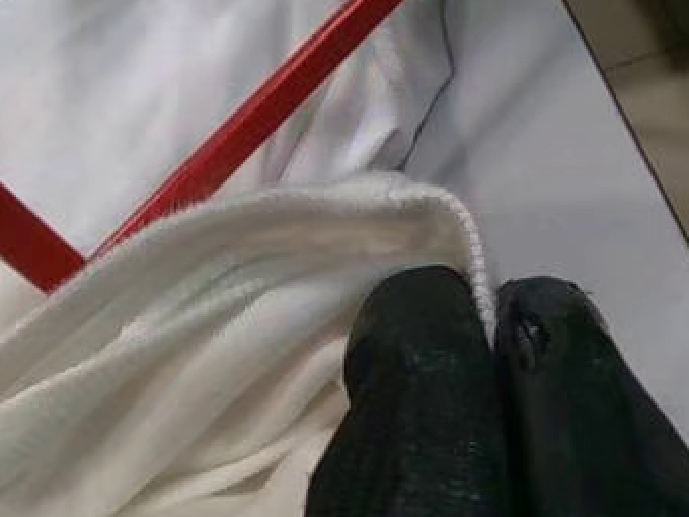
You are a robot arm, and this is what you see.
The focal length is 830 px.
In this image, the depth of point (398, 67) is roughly 8.1 inches.
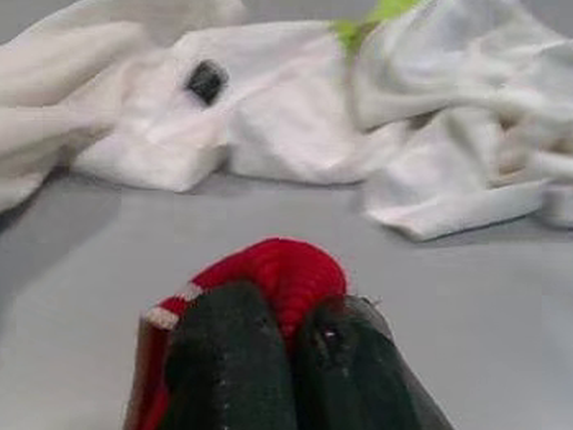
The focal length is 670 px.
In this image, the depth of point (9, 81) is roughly 14.1 inches.
